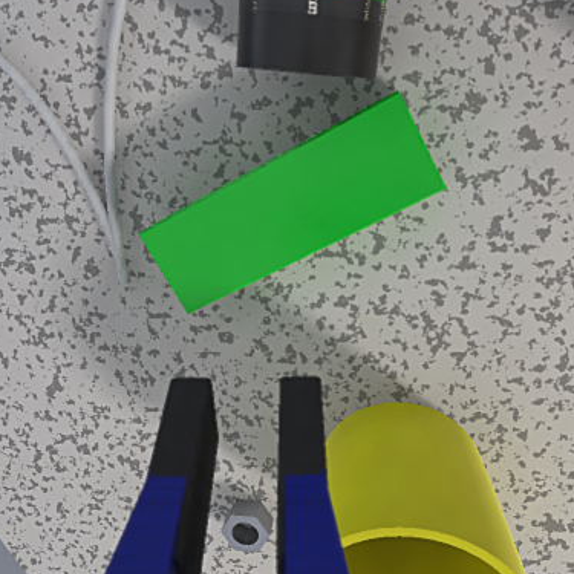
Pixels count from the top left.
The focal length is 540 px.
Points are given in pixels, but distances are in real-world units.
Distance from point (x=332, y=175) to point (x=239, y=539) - 173 mm
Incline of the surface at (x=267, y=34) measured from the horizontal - 25°
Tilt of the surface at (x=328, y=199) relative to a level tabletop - 0°
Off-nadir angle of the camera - 23°
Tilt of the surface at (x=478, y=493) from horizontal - 86°
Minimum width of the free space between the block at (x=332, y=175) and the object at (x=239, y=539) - 100 mm
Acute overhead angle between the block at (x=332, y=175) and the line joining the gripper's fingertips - 28°
